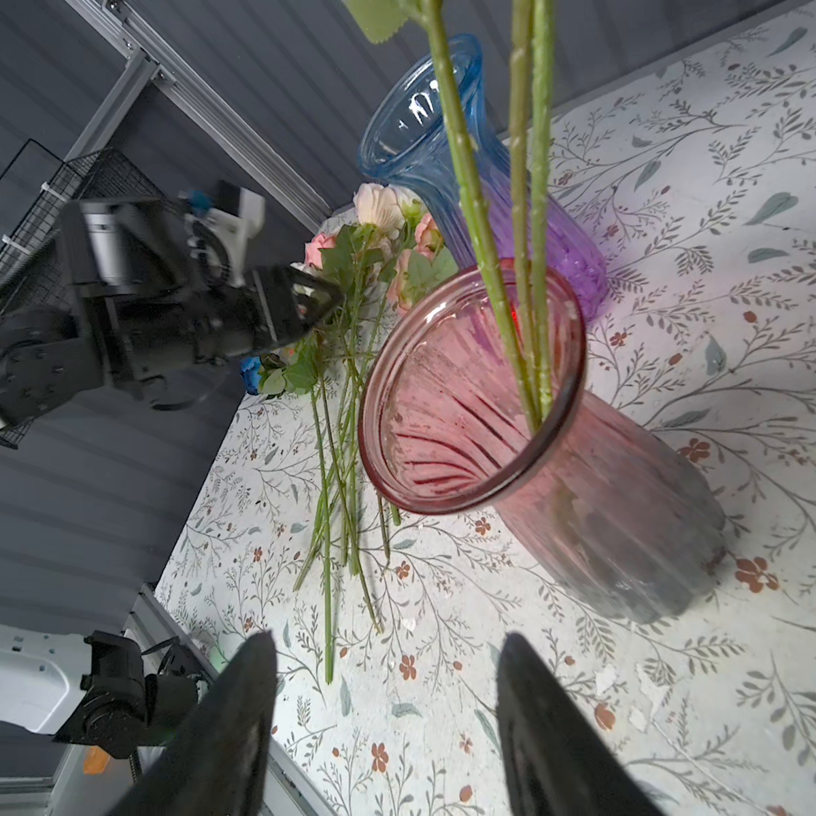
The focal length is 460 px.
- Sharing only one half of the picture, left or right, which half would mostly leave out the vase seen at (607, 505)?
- Left
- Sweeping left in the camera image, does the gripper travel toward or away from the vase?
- Away from
